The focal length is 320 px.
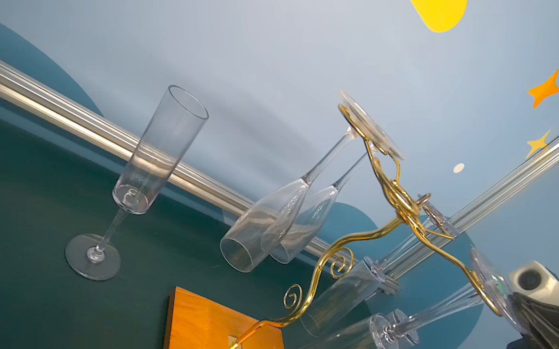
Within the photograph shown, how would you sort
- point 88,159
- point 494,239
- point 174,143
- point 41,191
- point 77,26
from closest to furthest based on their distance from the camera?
point 174,143 < point 41,191 < point 77,26 < point 88,159 < point 494,239

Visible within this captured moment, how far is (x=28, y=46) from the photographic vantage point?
0.439 m

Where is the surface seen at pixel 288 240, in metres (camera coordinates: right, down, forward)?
(0.011, 0.088, 0.435)

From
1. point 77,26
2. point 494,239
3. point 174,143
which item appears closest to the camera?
point 174,143

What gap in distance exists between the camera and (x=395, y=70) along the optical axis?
0.583 meters

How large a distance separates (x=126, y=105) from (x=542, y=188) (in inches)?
34.54

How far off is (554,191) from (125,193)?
87.2cm

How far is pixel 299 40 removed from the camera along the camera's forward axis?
0.518 m

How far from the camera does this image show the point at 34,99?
1.466 ft

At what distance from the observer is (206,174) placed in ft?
1.999

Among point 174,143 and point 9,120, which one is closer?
point 174,143

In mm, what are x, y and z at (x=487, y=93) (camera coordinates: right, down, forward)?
(384, -133, 651)

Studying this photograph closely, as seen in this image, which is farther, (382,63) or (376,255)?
(376,255)

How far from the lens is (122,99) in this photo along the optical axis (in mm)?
505

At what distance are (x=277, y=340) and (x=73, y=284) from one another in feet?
1.023

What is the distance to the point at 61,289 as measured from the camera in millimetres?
340

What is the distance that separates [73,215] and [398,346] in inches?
16.91

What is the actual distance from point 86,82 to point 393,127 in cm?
52.5

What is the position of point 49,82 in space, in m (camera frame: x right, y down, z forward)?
(-0.325, -0.117, 0.468)

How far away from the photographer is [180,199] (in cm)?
60.2

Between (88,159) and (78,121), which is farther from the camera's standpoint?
(88,159)

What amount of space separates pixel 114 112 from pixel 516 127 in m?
0.777

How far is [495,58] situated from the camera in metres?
0.613
